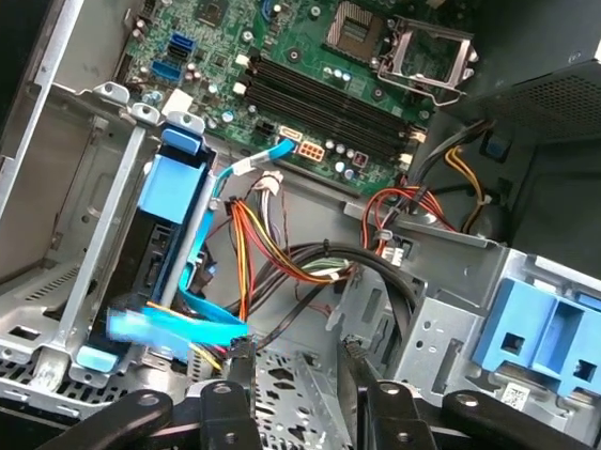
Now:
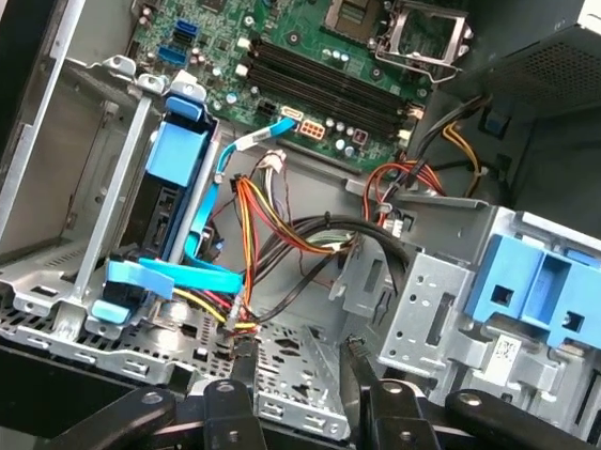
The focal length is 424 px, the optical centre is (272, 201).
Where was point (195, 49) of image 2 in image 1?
[190, 65]
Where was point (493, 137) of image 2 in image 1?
[494, 161]
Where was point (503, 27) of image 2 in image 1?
[511, 53]
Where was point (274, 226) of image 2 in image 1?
[270, 253]
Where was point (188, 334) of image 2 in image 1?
[179, 369]
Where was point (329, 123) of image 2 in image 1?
[329, 145]
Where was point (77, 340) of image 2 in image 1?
[59, 387]
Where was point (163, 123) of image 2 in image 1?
[158, 155]
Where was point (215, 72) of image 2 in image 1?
[211, 89]
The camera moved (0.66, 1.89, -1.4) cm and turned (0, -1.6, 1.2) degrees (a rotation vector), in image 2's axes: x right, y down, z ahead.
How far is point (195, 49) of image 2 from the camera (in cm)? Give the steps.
Same point in image 1: (190, 65)
Lens distortion: small
With the camera's turn undone = (190, 65) rotated by (0, 1.6, -1.2) degrees = (199, 67)
Parallax in y = 67 - 49 = 18 px
Pixels from centre = 67 - 201 = -134 px
Depth = (focal length * move down - pixels from centre * move ahead) / parallax = (424 * 1.89 - (-134) * (-1.4)) / 18 = (801.36 - 187.6) / 18 = 613.76 / 18 = 34.1 cm
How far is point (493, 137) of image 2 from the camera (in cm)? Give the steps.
Same point in image 1: (494, 161)
Lens distortion: small
With the camera's turn undone = (494, 161) rotated by (0, 1.6, -1.2) degrees = (508, 156)
Parallax in y = 156 - 137 = 19 px
Pixels from centre = 156 - 201 = -45 px
Depth = (focal length * move down - pixels from centre * move ahead) / parallax = (424 * 1.89 - (-45) * (-1.4)) / 19 = (801.36 - 63) / 19 = 738.36 / 19 = 38.9 cm
